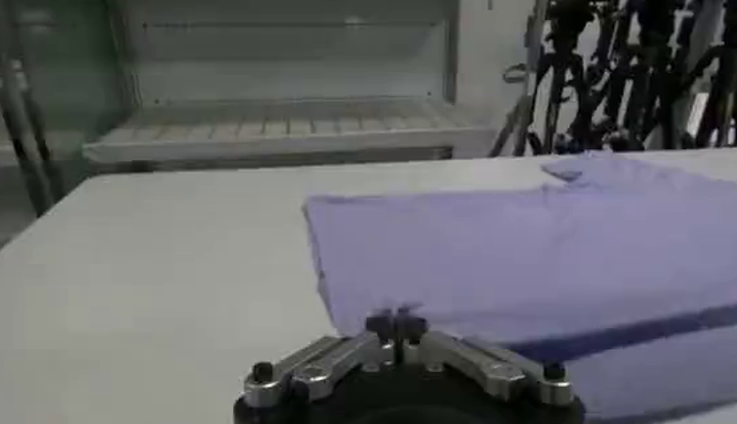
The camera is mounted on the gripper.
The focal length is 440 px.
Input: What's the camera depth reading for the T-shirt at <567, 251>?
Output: 16 inches
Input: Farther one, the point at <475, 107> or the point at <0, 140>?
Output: The point at <475, 107>
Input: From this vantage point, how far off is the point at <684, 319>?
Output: 12 inches
